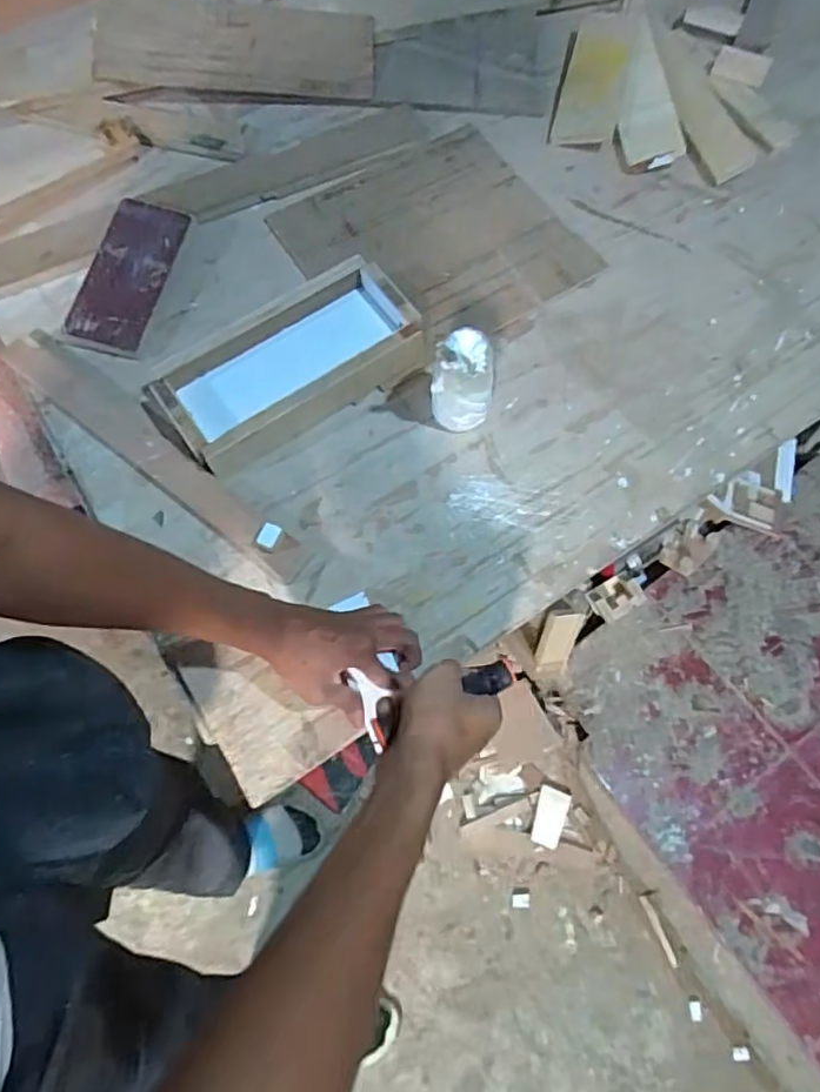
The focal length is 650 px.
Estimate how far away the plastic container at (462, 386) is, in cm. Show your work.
Edge pixels: (462, 327), (462, 433)
True size: about 11.1 cm
Size in pixels = 433 - 327 = 106 px
Depth = focal length * true size / size in pixels = 650 * 11.1 / 106 = 68.1 cm
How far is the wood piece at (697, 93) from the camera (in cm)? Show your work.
Edge pixels: (649, 20), (747, 171)
True size: about 24.5 cm
Size in pixels = sqrt((747 - 649)^2 + (171 - 20)^2) = 180 px
Depth = focal length * true size / size in pixels = 650 * 24.5 / 180 = 88.5 cm
